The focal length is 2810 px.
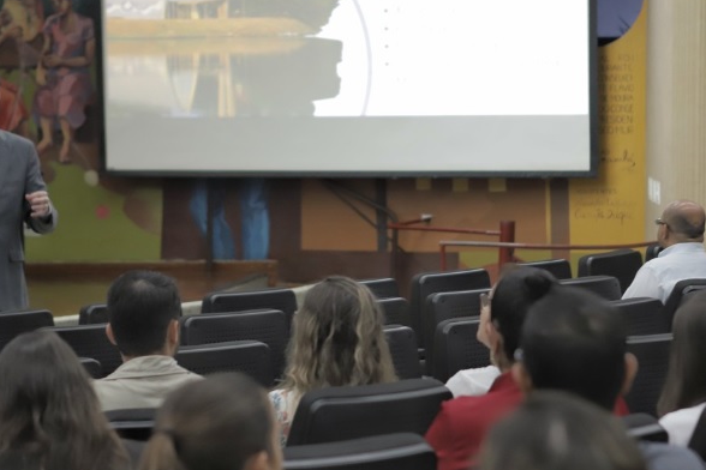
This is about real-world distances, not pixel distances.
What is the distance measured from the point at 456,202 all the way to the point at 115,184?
2.54 m

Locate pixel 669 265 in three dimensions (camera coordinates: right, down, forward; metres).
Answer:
(1.26, 0.12, 11.22)

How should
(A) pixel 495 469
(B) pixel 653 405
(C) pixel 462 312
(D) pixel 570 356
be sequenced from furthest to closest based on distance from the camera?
(C) pixel 462 312 → (B) pixel 653 405 → (D) pixel 570 356 → (A) pixel 495 469

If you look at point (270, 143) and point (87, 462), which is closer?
point (87, 462)

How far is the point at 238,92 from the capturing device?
19.4 m

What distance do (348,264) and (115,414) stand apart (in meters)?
13.9

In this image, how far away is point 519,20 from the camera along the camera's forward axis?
18.6 meters

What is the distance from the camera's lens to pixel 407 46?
62.1 ft

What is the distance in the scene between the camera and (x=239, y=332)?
371 inches

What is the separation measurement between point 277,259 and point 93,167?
4.95ft

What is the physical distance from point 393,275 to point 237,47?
6.32 feet

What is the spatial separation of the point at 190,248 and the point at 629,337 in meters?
12.2

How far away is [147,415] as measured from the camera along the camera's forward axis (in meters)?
5.81

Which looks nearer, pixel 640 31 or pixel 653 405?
pixel 653 405

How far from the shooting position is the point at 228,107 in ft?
63.9

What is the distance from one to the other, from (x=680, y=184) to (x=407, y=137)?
2.49m

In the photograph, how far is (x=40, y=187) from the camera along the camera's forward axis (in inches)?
446

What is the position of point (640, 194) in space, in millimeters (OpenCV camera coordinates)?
(1961, -274, 19135)

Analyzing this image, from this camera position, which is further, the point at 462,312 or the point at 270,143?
the point at 270,143

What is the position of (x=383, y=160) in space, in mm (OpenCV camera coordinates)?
(209, -512, 19139)

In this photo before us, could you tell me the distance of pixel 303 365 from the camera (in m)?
6.97

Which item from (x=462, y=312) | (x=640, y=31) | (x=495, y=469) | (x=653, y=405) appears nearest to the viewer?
(x=495, y=469)

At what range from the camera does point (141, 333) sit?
707cm
